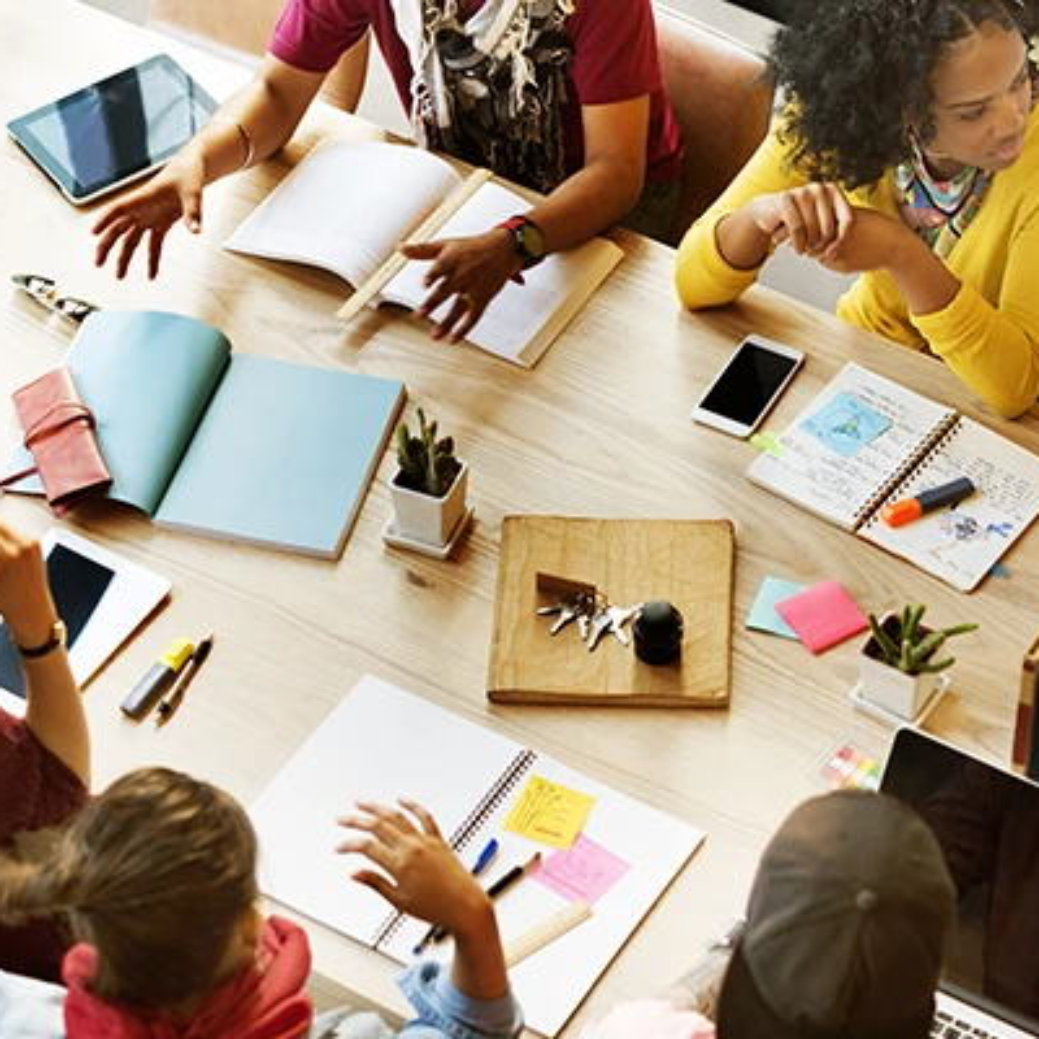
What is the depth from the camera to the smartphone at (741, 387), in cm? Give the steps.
Edge pixels: (778, 343), (718, 431)
True size parallel to the image plane ≈ 12.6 cm
Apparent size = sqrt((778 - 718)^2 + (431 - 343)^2) = 107 px
Focal length ≈ 2000 px
Distance from the camera = focal length * true size / apparent size = 2000 * 12.6 / 107 = 235.5 cm
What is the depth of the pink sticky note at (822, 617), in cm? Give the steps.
Edge pixels: (792, 633), (854, 600)
True size parallel to the image plane ≈ 7.5 cm
Apparent size = sqrt((854 - 792)^2 + (633 - 600)^2) = 70 px
Distance from the camera = focal length * true size / apparent size = 2000 * 7.5 / 70 = 214.3 cm
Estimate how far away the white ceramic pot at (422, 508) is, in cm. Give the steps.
Edge pixels: (462, 463), (389, 540)
True size parallel to the image plane ≈ 11.3 cm
Apparent size = sqrt((462 - 389)^2 + (540 - 463)^2) = 106 px
Distance from the camera = focal length * true size / apparent size = 2000 * 11.3 / 106 = 213.2 cm
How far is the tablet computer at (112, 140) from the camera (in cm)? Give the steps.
Edge pixels: (38, 169), (202, 87)
True size parallel to the image plane ≈ 23.9 cm
Apparent size = sqrt((202 - 38)^2 + (169 - 87)^2) = 183 px
Distance from the camera = focal length * true size / apparent size = 2000 * 23.9 / 183 = 261.2 cm
